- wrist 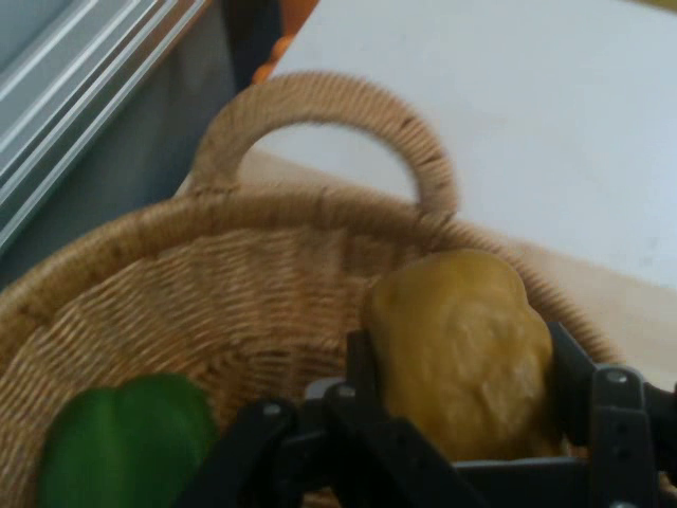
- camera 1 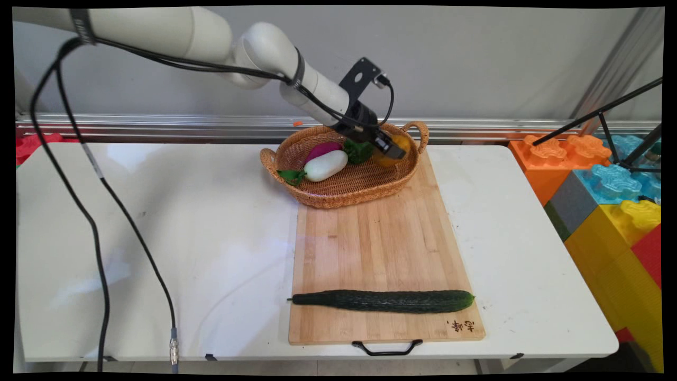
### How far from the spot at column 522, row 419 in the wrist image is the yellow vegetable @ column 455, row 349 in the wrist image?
roughly 0.022 m

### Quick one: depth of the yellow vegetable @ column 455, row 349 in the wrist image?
roughly 0.157 m

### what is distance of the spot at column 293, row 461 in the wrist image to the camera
roughly 0.129 m

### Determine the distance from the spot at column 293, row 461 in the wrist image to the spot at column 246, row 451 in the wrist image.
roughly 0.014 m

